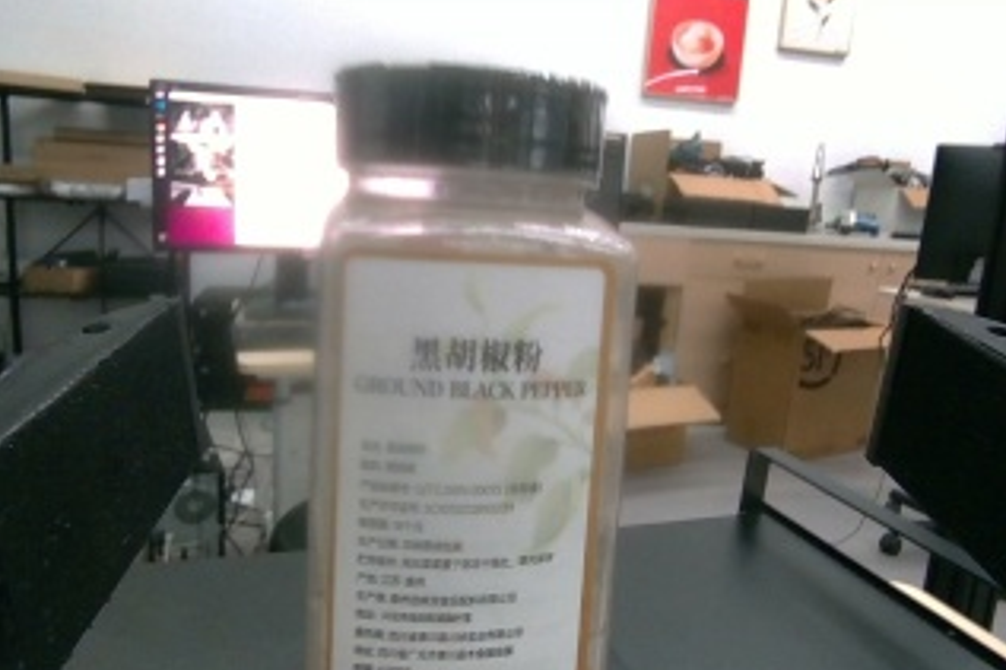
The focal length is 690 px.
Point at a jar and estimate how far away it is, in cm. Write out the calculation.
Pixel: (474, 271)
Opposite edges: (319, 369), (626, 379)
Size in pixels = √((626 − 319)² + (379 − 369)²) = 307 px
Actual size ≈ 6.5 cm
Depth = focal length × actual size ÷ size in pixels = 690 × 6.5 ÷ 307 = 14.6 cm
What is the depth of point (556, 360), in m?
0.139
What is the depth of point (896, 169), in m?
3.361
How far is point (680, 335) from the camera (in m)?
2.686
